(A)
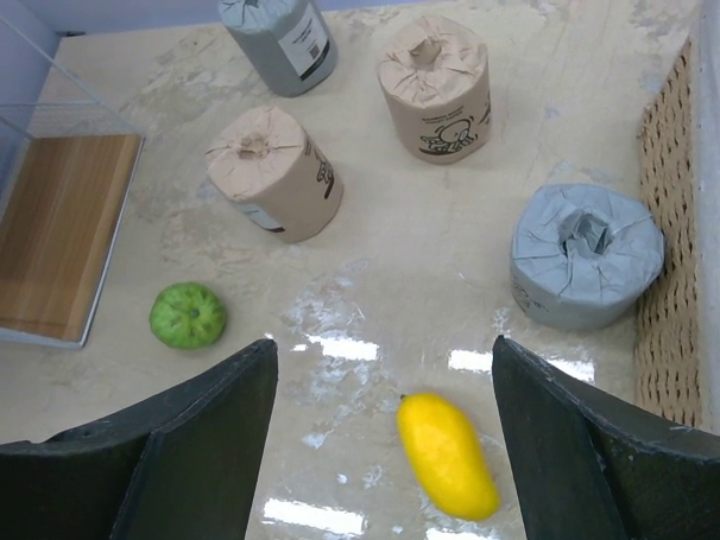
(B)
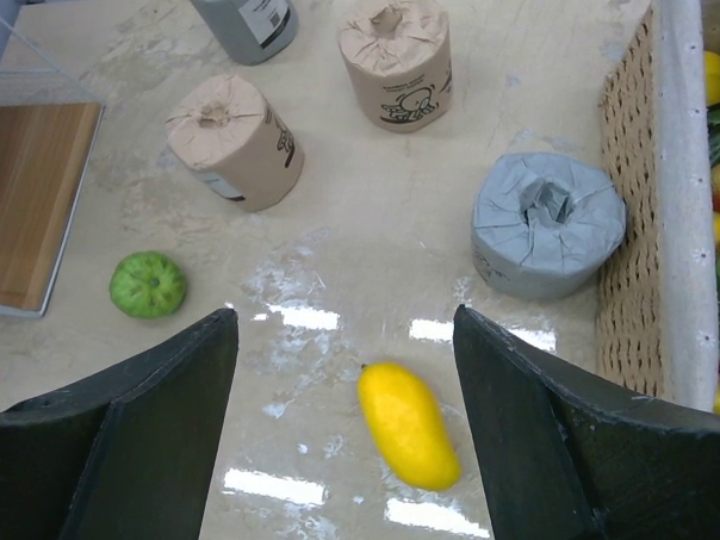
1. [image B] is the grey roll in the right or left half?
Right
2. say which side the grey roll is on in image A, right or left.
Right
